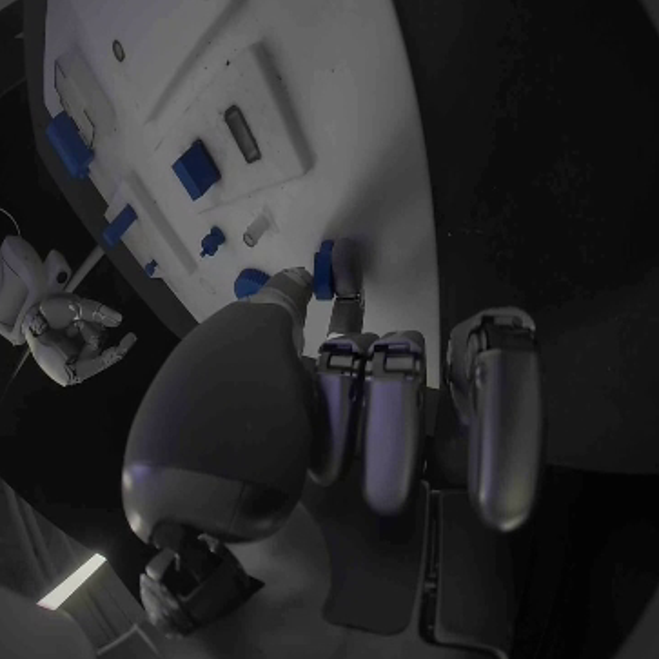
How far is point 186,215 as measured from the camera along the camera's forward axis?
18.1 centimetres

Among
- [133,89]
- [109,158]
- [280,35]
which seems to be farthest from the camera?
[109,158]

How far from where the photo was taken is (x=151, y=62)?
7.7cm

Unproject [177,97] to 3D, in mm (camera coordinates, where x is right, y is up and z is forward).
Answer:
(-86, 108, 99)

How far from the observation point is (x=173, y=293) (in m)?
0.380

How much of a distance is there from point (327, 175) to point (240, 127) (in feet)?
0.150

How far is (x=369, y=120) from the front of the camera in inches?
3.24

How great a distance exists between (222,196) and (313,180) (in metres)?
0.064

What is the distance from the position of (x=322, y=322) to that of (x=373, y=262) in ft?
0.266

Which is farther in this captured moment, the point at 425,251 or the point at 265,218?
the point at 265,218

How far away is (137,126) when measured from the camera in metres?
0.124

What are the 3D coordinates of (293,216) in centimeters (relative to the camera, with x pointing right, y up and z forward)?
(-2.1, 5.3, 13.7)

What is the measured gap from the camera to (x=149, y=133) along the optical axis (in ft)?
0.413

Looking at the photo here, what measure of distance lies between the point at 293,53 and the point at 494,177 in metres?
0.089

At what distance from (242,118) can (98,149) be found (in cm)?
22.9

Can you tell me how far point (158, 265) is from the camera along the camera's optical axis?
25.7cm

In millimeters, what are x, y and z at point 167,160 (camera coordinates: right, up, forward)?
(-108, 92, 128)

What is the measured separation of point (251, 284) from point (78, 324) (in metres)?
0.283

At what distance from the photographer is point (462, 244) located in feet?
0.356

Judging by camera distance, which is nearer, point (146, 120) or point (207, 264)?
point (146, 120)

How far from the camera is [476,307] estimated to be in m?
0.129

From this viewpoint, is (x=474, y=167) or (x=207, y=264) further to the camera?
(x=207, y=264)

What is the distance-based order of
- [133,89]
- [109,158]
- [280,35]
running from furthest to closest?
[109,158] → [133,89] → [280,35]
